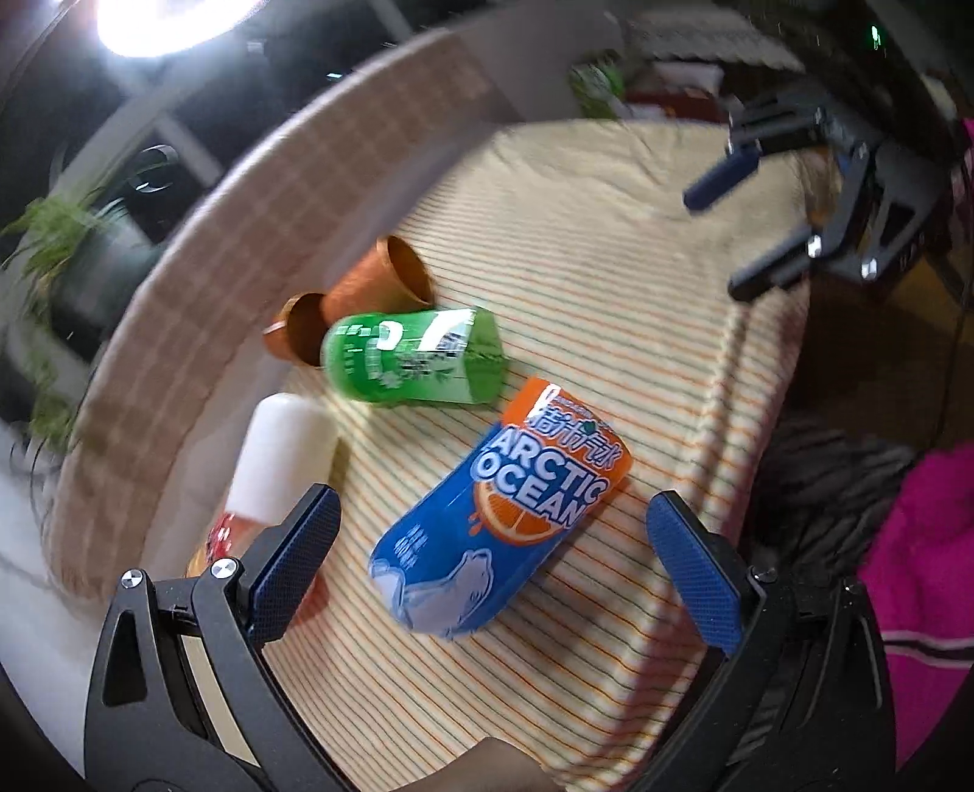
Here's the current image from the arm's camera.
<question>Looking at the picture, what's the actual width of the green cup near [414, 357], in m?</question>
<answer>0.056 meters</answer>
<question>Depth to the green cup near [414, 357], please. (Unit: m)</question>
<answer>0.212 meters</answer>
